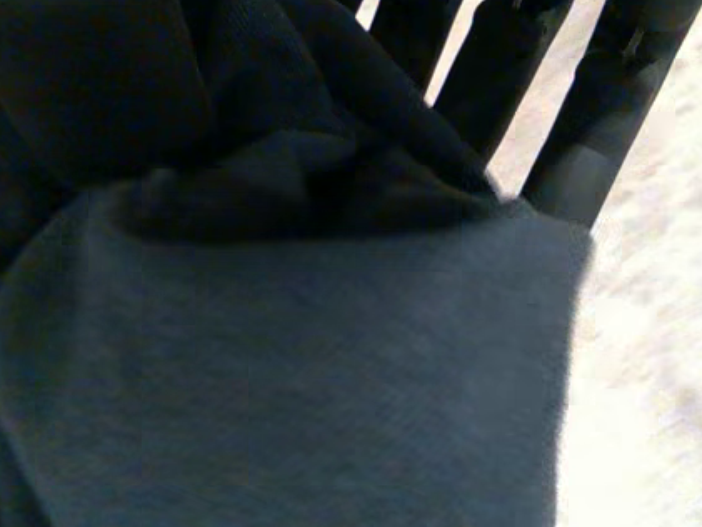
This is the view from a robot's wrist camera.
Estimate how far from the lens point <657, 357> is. 56.5 centimetres
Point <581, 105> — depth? 12.2 centimetres
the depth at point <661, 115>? 57.3 centimetres
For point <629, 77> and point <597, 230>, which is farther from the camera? point <597, 230>
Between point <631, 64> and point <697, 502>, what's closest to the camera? point <631, 64>
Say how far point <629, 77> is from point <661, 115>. 51.6 centimetres
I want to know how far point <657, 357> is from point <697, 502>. 12.2 centimetres
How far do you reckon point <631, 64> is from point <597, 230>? 49.7 centimetres
